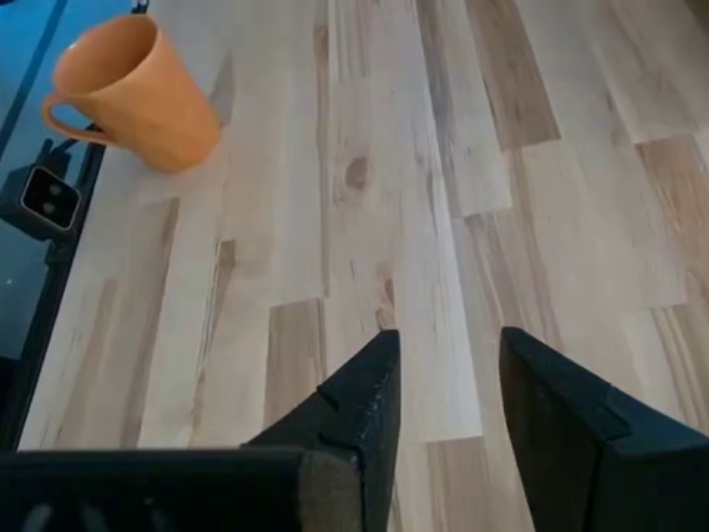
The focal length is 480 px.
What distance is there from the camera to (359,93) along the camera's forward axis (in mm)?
416

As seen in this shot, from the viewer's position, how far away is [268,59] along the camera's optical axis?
478 mm

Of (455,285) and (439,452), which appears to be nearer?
(439,452)

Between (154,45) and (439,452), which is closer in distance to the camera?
(439,452)

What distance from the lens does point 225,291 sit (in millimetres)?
360

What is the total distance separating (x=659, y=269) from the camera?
0.27 meters

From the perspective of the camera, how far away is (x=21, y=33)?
9.017ft

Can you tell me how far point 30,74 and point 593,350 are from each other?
2.98 metres

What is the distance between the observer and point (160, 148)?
410mm

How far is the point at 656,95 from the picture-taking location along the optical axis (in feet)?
1.05

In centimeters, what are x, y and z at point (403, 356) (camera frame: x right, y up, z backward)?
(3.1, -5.6, -29.2)

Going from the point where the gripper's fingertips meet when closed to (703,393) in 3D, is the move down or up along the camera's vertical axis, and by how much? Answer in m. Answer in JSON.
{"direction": "down", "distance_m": 0.048}

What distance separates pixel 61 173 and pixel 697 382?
498mm

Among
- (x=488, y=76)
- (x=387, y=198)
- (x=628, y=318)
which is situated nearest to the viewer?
(x=628, y=318)

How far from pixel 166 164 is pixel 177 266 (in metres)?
0.10

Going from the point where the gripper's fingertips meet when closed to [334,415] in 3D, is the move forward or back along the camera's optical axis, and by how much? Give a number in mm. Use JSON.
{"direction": "back", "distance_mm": 40}

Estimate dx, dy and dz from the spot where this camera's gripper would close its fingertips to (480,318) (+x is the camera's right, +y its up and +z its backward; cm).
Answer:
(5.5, -1.3, -18.0)

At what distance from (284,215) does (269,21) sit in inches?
10.03

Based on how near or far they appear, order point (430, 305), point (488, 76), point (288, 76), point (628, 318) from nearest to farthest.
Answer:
point (628, 318) < point (430, 305) < point (488, 76) < point (288, 76)

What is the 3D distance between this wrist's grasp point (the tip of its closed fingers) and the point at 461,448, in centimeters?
17.4

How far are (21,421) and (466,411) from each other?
12.30 inches

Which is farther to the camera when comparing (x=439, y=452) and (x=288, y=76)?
(x=288, y=76)

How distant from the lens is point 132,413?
0.34 m

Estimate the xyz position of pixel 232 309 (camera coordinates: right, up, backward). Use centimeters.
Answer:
(-8.5, -3.1, -35.0)

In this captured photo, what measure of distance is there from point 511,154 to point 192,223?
256 millimetres

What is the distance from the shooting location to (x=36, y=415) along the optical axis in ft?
1.18

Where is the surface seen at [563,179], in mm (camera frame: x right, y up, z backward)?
(143, 59, -314)
